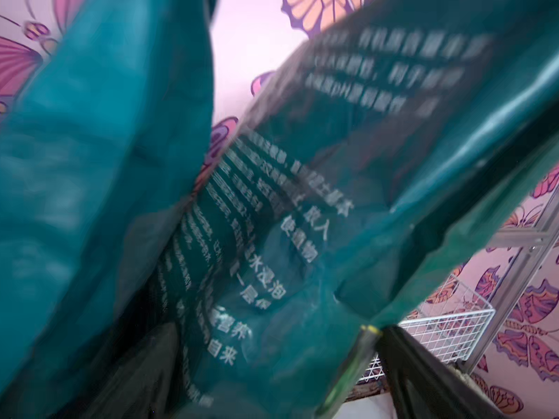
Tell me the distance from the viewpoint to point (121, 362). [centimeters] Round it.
7
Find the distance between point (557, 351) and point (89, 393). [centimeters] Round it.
86
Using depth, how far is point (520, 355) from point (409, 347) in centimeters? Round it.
82
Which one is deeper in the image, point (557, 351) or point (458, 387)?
point (557, 351)
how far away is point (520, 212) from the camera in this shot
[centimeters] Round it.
53
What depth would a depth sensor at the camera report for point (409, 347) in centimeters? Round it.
8
